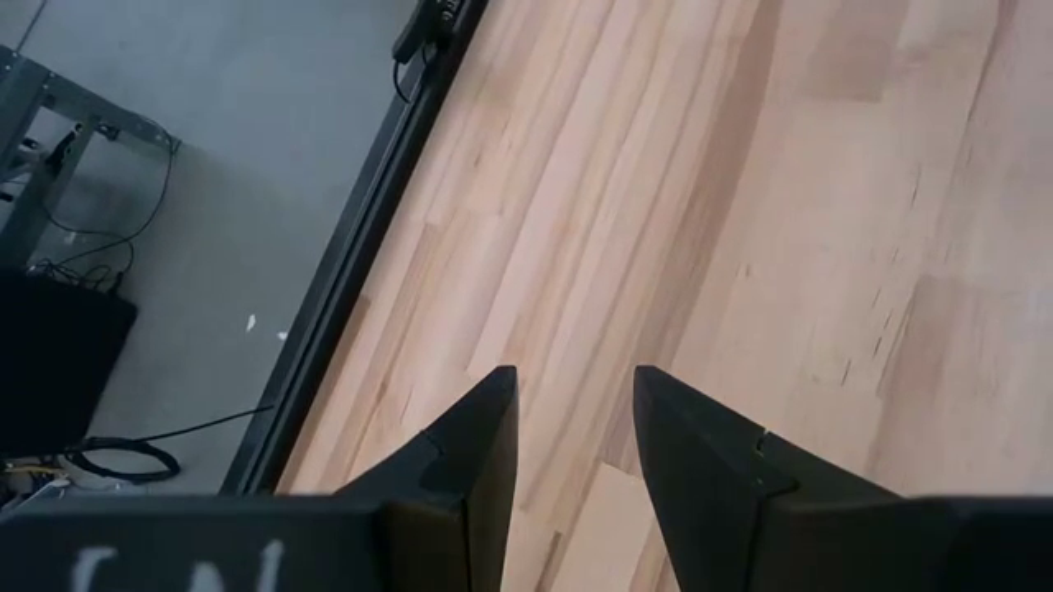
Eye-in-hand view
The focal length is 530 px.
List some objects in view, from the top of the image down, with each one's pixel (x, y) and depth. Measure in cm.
- grey metal frame: [27, 86], 190.5 cm
- black box: [60, 344], 191.4 cm
- black cable: [74, 454], 179.8 cm

